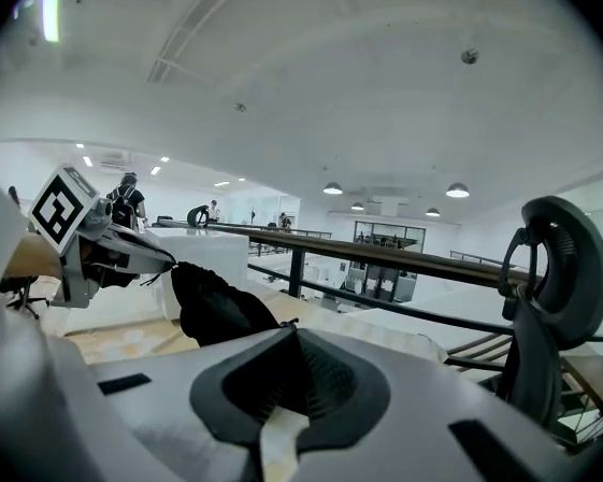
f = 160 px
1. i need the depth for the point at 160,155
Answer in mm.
I'd estimate 2178 millimeters.
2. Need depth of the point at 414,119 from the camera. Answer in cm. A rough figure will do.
The point at 414,119 sits about 222 centimeters away.
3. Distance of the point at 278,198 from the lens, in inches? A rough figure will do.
Roughly 241 inches.
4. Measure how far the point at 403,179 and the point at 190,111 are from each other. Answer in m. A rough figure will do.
My estimate is 5.48 meters.
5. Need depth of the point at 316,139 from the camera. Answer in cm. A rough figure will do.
Roughly 346 centimeters.
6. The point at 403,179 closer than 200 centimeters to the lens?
nope
